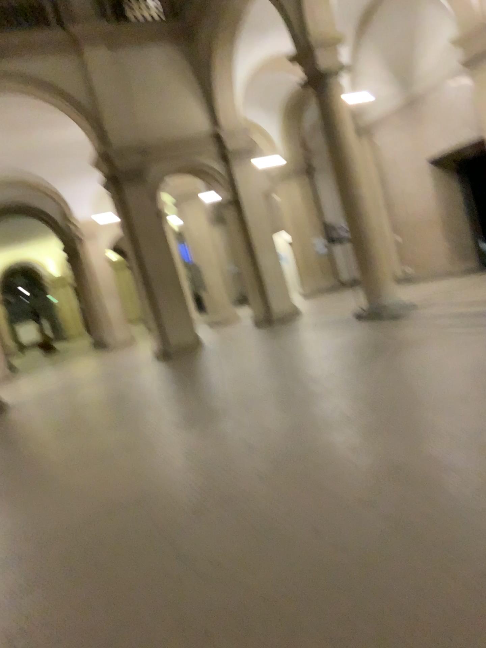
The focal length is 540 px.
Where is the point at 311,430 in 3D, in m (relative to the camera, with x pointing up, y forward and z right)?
(-0.82, 3.93, 0.51)

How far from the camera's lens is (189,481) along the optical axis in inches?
142

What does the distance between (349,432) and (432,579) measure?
1667 mm

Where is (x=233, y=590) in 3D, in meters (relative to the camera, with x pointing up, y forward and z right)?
(-1.16, 2.29, -0.04)

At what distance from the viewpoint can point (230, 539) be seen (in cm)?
271

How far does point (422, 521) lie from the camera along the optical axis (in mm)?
2400

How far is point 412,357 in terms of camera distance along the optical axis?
16.3 feet

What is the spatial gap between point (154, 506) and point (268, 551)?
3.59 feet

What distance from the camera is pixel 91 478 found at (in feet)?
13.6

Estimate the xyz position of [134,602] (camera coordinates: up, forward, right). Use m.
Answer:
(-1.27, 2.40, -0.48)

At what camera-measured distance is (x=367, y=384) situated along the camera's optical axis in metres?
4.59

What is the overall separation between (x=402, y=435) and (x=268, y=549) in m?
1.27

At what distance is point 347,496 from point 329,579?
2.21ft

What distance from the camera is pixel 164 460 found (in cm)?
410

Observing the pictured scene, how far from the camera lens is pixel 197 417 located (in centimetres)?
497

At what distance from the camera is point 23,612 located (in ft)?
8.43

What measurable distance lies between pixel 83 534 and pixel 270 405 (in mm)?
2035
